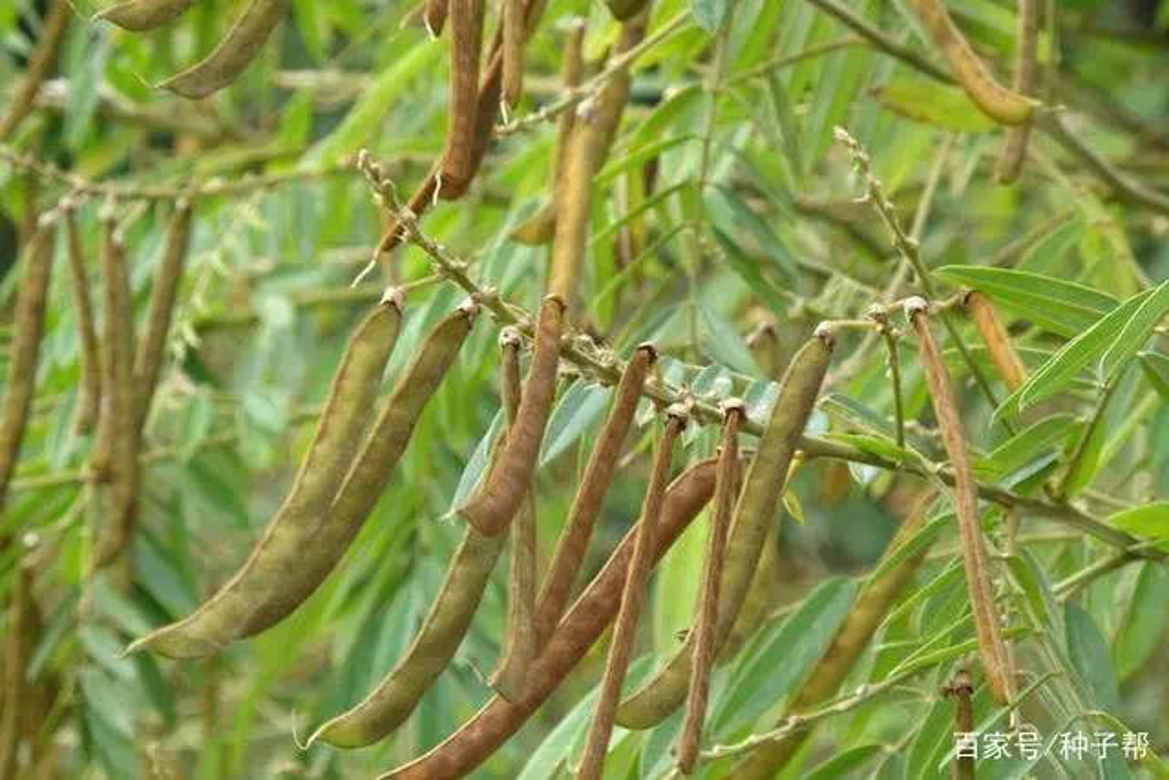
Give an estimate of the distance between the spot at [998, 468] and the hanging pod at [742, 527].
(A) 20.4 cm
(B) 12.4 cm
(B) 12.4 cm

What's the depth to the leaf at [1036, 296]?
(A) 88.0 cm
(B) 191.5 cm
(A) 88.0 cm

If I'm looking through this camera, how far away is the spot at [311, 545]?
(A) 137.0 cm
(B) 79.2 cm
(B) 79.2 cm

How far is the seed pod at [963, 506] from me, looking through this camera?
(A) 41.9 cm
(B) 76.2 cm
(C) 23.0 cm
(B) 76.2 cm

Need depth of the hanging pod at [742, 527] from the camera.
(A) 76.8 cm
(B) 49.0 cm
(A) 76.8 cm

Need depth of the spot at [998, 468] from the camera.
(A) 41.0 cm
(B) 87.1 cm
(B) 87.1 cm

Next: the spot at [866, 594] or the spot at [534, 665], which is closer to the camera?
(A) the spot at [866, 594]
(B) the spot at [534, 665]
(B) the spot at [534, 665]

